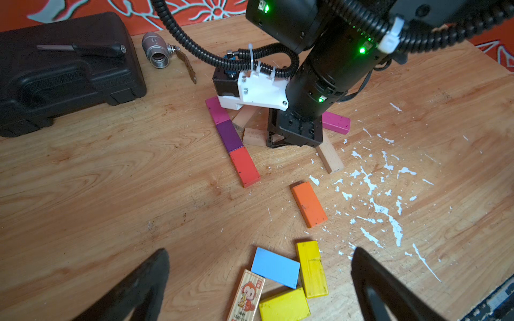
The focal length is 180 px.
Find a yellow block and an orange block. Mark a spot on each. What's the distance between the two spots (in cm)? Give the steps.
Yellow block: pixel (307, 250), depth ≈ 24.6 cm
Orange block: pixel (313, 213), depth ≈ 26.7 cm
Gap in the image plane ≈ 4.3 cm
Depth gap = 26.7 − 24.6 = 2.1 cm
Straight-line distance = √(gap in the image plane² + depth gap²) = √(4.3² + 2.1²) = 4.8 cm
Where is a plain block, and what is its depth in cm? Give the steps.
Position in the image: (225, 128)
Edges: (222, 122), (236, 149)
Size in pixels = √((236 − 222)² + (149 − 122)²) = 30 px
Real size ≈ 5.6 cm
Distance from the camera = focal length × real size / size in pixels = 180 × 5.6 / 30 = 33.6 cm
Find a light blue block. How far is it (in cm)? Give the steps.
Position in the image: (273, 266)
Edges: (254, 259), (297, 276)
Size in pixels = √((297 − 254)² + (276 − 259)²) = 46 px
Real size ≈ 5.9 cm
Distance from the camera = focal length × real size / size in pixels = 180 × 5.9 / 46 = 23.1 cm
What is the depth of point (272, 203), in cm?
28.3
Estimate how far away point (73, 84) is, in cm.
29.3
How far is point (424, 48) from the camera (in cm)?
13.1
